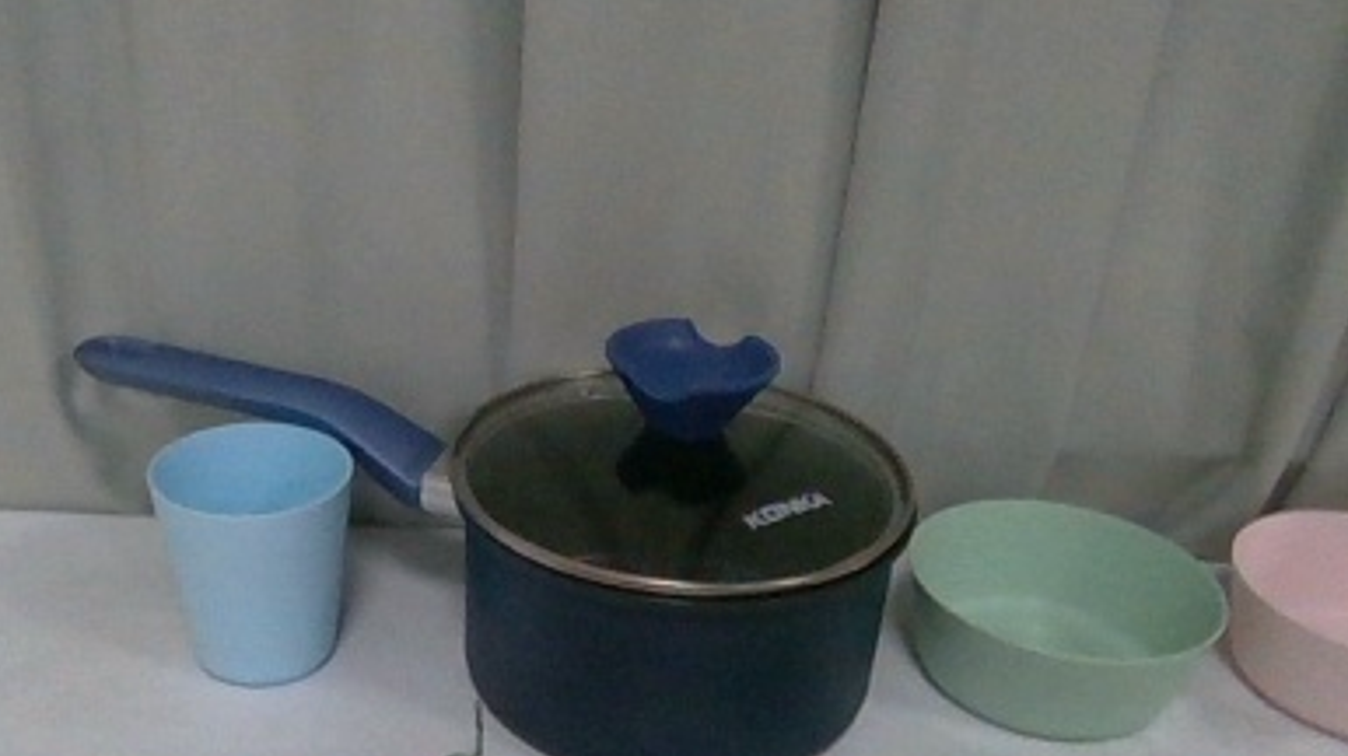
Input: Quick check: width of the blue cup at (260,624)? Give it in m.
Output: A gripper closing on the blue cup at (260,624) needs an opening of about 0.064 m.
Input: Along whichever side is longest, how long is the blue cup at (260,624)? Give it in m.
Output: Physically, the blue cup at (260,624) is about 0.103 m in length.
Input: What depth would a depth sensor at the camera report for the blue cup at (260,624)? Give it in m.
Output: Seen from the camera, the blue cup at (260,624) lies at a depth of 0.533 m.
